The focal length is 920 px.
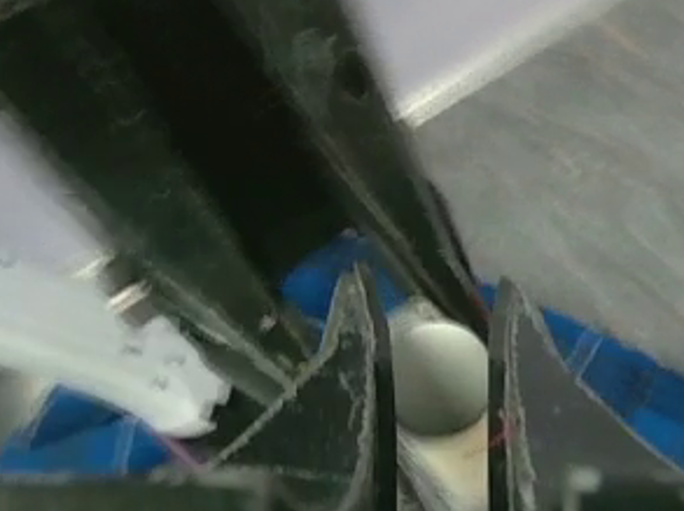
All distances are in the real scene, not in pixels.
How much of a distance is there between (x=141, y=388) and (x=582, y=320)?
0.312m

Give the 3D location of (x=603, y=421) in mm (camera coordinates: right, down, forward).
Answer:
(26, 16, 89)

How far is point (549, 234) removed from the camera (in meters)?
0.714

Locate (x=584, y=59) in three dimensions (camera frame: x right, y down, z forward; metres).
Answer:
(0.215, -0.173, 0.778)

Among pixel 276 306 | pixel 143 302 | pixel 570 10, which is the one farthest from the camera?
pixel 570 10

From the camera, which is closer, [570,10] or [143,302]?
[143,302]

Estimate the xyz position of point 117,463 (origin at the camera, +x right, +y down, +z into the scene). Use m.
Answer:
(-0.164, 0.154, 0.726)

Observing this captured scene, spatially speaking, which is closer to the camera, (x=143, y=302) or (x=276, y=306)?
(x=276, y=306)

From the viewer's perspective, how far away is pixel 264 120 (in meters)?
0.190

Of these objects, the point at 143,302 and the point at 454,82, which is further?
the point at 454,82

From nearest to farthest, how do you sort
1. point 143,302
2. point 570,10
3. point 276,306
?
1. point 276,306
2. point 143,302
3. point 570,10

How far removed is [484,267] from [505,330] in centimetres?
61.9

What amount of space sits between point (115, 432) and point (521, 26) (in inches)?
19.45

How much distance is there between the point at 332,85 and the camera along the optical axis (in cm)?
16.3

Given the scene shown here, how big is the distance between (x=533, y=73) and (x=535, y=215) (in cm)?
15.1

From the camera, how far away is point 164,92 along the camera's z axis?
178mm

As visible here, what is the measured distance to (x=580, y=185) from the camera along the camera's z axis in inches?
28.35

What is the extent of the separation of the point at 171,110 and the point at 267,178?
0.027 meters

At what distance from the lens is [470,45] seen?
2.750ft

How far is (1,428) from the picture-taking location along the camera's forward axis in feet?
2.989

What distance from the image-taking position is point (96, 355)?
1.810 feet

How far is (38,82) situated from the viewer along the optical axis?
0.152 metres

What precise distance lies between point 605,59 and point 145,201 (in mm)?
680
